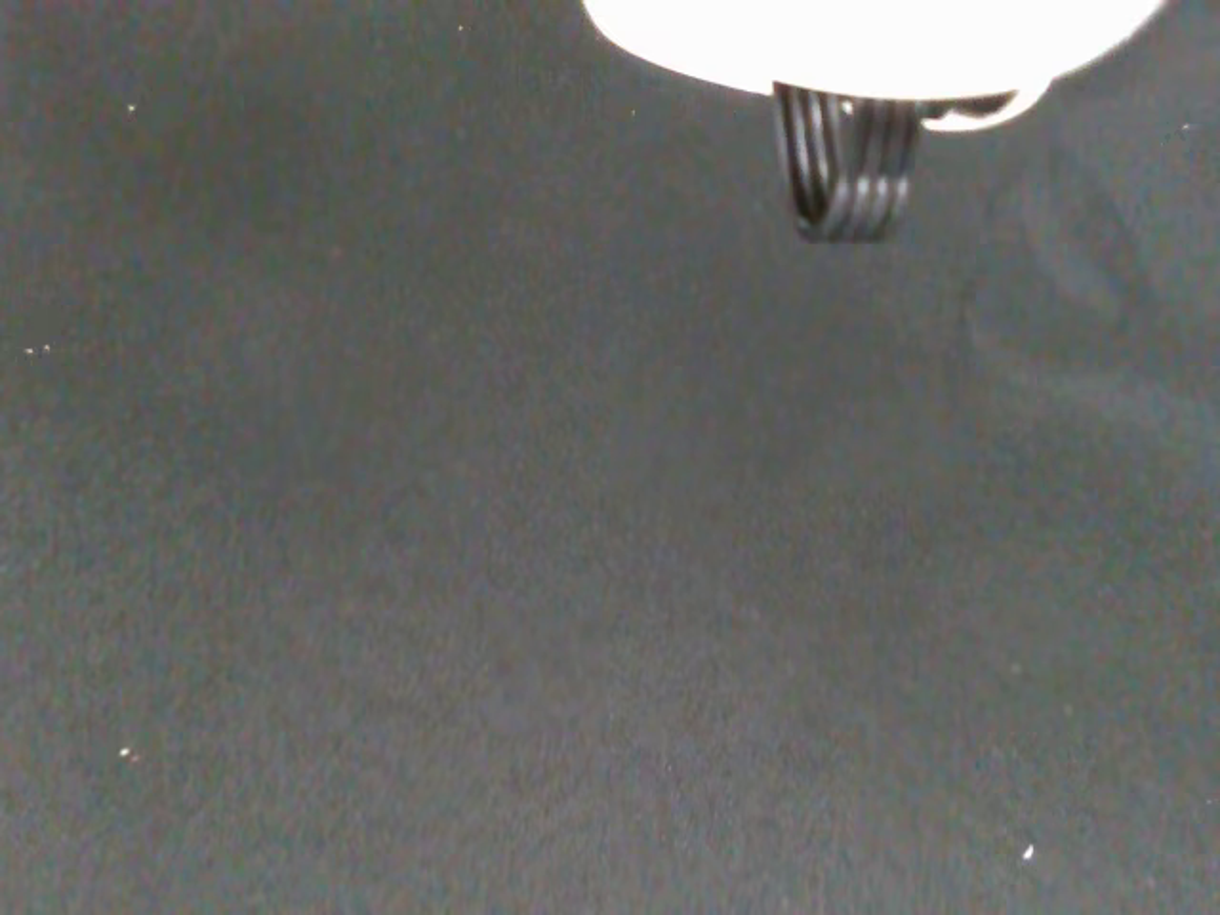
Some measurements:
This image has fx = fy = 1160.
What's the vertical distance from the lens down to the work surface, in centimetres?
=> It's 26.7 cm up.
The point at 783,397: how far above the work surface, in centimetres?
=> It's 0.0 cm up.
